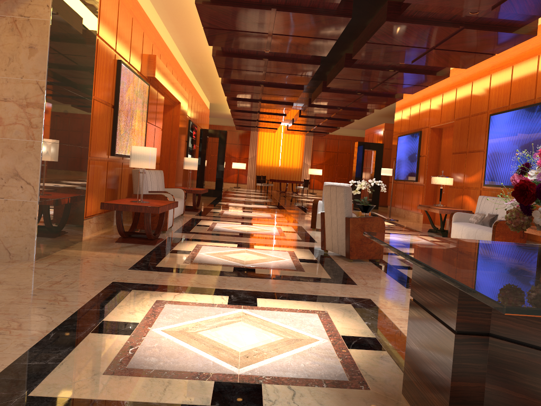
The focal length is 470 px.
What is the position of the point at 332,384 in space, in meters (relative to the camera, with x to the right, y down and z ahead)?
(0.32, 1.03, 2.41)

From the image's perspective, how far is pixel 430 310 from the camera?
2094 mm

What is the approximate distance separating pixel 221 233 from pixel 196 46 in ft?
20.9

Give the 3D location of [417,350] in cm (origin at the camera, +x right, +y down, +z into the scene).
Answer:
(69, 78, 220)

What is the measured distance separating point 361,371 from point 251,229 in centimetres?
610

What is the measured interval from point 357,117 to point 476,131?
22.4ft

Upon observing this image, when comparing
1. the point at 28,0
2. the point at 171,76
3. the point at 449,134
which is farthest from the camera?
the point at 449,134

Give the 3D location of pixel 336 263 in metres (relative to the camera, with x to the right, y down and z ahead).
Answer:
(0.82, 0.99, 5.83)

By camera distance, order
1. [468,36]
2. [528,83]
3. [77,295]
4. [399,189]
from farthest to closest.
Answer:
1. [399,189]
2. [528,83]
3. [468,36]
4. [77,295]

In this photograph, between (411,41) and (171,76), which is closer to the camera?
(411,41)

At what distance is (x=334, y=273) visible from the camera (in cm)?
521

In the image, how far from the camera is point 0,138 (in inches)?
182

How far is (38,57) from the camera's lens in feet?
15.1

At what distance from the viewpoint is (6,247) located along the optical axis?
4.64 meters

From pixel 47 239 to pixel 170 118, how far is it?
25.9ft

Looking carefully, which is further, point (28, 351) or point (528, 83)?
point (528, 83)

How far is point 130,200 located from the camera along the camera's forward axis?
647cm

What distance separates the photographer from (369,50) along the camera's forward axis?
8.02m

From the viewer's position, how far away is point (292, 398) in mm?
2225

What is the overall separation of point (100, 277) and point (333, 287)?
2179mm

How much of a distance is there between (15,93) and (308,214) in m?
9.25

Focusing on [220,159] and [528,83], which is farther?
[220,159]

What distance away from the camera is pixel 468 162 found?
1034 centimetres
